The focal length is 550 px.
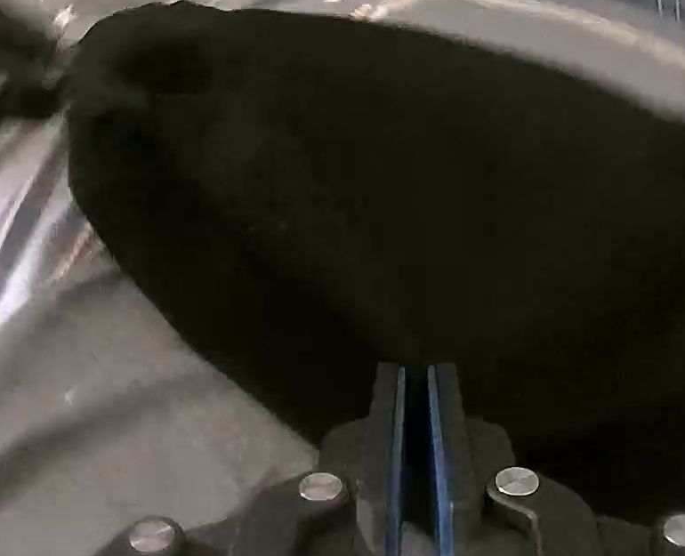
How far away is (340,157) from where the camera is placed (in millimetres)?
172

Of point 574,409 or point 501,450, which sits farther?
point 574,409

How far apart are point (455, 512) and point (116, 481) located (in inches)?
4.48

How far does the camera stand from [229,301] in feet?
0.549

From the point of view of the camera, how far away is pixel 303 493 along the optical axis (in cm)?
7.8

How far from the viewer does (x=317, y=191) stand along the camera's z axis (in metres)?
0.166

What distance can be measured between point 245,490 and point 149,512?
30 millimetres

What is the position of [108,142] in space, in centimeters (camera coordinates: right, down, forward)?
(-9.2, -5.0, 19.4)

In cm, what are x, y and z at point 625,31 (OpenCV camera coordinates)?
(16.8, -14.7, 27.3)

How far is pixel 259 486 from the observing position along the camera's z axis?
0.140 m

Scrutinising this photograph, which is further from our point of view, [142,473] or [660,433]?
[142,473]

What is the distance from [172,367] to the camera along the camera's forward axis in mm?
167

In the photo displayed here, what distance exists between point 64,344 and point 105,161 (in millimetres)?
71

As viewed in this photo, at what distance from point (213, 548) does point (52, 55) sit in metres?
0.210

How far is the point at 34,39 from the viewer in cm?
19.1

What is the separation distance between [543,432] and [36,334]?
6.83 inches

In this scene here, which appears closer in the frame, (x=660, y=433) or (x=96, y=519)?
(x=660, y=433)

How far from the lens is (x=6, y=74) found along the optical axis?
0.143 m

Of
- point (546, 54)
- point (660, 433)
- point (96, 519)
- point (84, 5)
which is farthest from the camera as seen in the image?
point (84, 5)

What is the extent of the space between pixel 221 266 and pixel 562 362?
0.106 m

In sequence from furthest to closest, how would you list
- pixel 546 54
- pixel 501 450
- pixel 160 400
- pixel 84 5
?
pixel 84 5
pixel 546 54
pixel 160 400
pixel 501 450

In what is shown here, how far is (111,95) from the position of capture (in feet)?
0.625

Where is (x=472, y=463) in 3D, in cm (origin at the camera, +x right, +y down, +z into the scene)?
(2.1, 3.1, 8.4)
